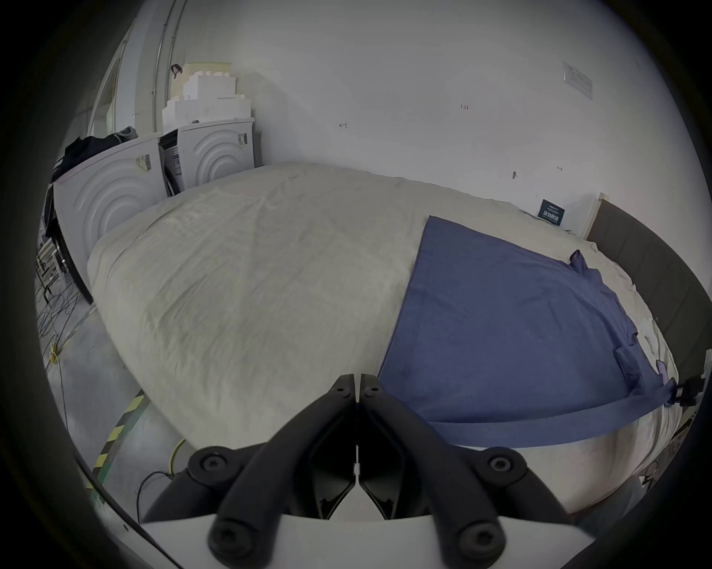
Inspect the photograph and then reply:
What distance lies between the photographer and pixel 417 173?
1010mm

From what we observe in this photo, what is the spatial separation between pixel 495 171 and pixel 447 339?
3.622 feet

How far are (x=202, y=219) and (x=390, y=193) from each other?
1.834ft

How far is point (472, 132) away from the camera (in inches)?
30.49

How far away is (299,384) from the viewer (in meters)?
0.171

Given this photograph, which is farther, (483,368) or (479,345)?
(479,345)

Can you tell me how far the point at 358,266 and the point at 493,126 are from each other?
1.110 meters

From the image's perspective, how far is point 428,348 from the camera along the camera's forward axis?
0.685ft

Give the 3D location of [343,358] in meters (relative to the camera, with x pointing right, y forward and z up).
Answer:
(-0.013, 0.195, -0.071)

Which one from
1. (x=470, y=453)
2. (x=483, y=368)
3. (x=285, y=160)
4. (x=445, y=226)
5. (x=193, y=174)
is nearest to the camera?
(x=470, y=453)

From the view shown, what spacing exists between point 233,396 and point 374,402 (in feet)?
0.482

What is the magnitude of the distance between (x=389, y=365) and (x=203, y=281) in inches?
10.96

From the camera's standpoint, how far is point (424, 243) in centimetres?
37.6

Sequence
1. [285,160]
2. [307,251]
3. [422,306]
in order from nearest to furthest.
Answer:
[422,306] → [307,251] → [285,160]

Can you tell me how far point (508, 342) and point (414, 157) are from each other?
1069 mm

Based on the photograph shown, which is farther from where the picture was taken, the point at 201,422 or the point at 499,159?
the point at 499,159

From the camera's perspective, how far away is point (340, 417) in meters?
0.073

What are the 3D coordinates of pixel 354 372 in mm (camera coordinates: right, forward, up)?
(-2, 185, -81)

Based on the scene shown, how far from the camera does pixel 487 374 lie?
18.5 cm

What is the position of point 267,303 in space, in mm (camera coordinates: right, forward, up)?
(-108, 239, -23)

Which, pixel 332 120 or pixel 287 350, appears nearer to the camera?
pixel 287 350

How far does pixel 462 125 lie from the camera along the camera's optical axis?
2.530ft

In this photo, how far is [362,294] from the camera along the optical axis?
265 millimetres
